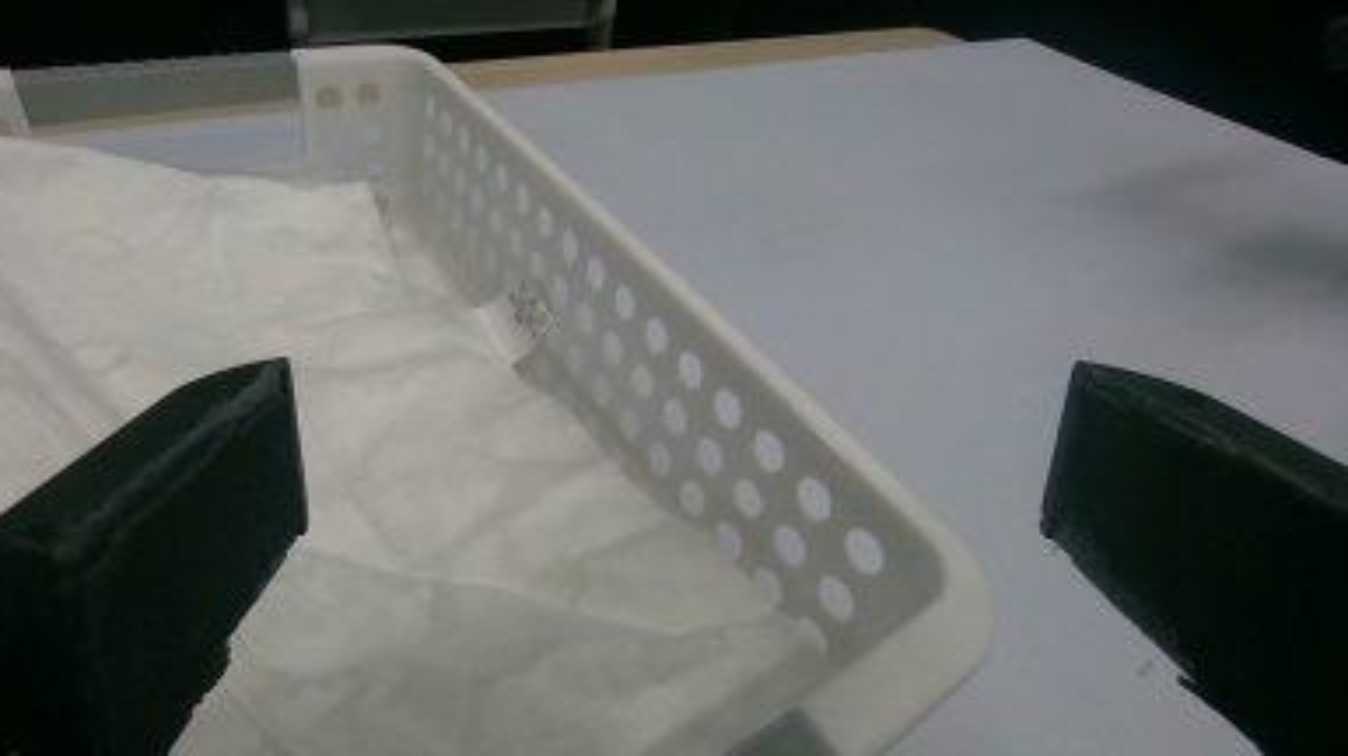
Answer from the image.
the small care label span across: 1.9 centimeters.
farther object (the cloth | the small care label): The small care label.
